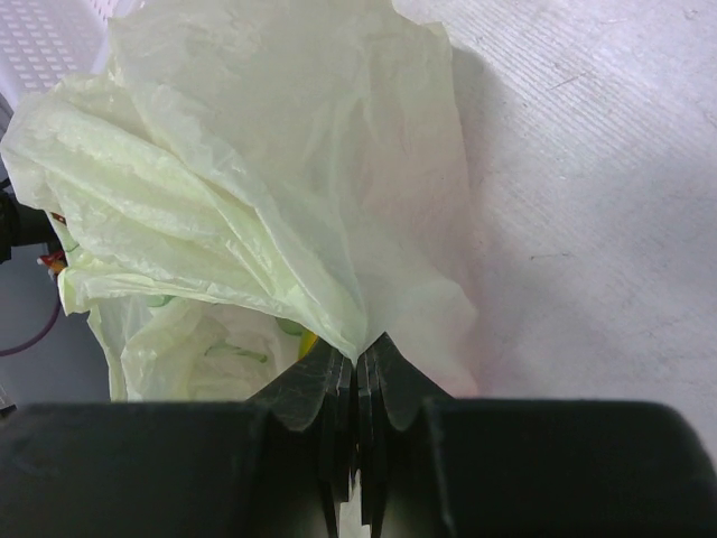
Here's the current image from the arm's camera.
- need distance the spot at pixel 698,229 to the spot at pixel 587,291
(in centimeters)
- About 6.3cm.
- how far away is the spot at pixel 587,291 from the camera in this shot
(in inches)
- About 10.2in.
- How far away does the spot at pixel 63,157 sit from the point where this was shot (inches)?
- About 5.9in.
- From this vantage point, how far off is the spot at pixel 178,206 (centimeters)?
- About 14.3cm.
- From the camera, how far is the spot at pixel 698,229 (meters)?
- About 0.225m.
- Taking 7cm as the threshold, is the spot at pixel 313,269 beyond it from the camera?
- Yes.
